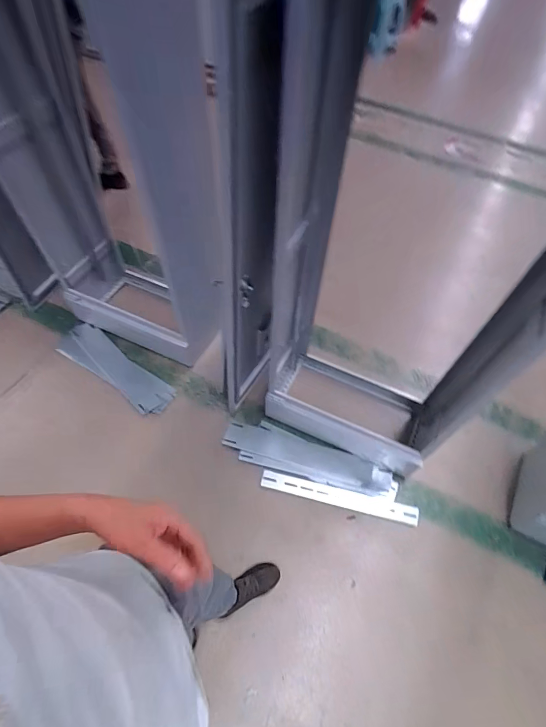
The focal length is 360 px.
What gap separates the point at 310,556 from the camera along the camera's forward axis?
1349 millimetres

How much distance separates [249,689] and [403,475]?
96.1 centimetres

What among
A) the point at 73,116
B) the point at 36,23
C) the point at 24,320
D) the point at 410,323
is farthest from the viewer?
the point at 410,323

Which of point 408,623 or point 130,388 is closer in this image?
point 408,623

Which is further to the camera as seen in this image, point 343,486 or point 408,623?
point 343,486

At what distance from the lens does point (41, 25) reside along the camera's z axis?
52.04 inches

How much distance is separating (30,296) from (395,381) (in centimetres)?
184.1

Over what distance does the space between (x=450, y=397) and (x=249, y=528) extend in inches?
36.65

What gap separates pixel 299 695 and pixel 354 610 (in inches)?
12.61

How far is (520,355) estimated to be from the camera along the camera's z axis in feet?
3.519

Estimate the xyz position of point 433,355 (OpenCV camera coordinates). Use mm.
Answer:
(949, -30, 2146)

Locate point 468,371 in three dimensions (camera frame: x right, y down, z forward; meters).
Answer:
(0.688, 0.037, 1.266)

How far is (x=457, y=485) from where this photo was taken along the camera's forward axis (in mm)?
1647

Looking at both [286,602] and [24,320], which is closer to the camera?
[286,602]

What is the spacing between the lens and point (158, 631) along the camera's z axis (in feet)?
1.390

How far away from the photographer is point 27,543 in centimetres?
40.8

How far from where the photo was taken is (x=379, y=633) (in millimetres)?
1191

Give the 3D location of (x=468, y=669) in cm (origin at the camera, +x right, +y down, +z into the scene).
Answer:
(66.5, 104.1, 111.9)

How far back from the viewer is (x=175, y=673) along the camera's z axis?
40.7cm

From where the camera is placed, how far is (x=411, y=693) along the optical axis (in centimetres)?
108.8

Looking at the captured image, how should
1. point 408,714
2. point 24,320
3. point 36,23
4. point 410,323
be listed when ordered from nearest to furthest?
point 408,714, point 36,23, point 24,320, point 410,323

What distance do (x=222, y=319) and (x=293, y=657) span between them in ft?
4.763

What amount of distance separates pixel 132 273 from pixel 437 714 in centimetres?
222.4
